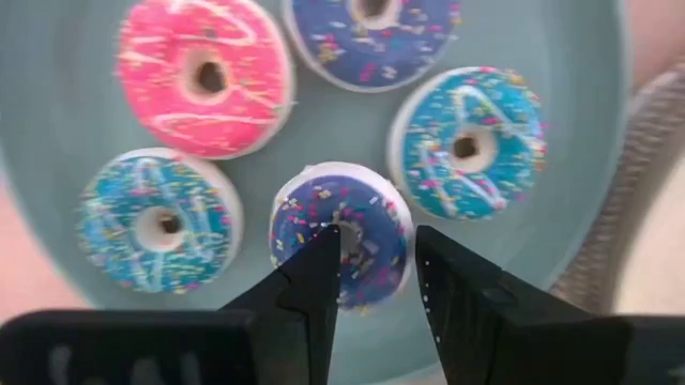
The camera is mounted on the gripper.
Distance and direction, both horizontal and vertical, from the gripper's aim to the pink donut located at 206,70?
left by 5.0 cm, then up by 5.4 cm
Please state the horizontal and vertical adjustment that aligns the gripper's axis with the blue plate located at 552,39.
right by 5.7 cm, then up by 6.3 cm
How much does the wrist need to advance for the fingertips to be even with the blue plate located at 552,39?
2.5 cm
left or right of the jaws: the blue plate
right
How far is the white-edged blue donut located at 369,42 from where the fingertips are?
6.1 cm
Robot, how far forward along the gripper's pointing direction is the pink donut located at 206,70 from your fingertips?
1.0 cm
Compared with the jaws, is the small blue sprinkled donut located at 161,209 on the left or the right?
left
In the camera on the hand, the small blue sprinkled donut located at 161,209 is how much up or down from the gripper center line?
up by 1.4 cm
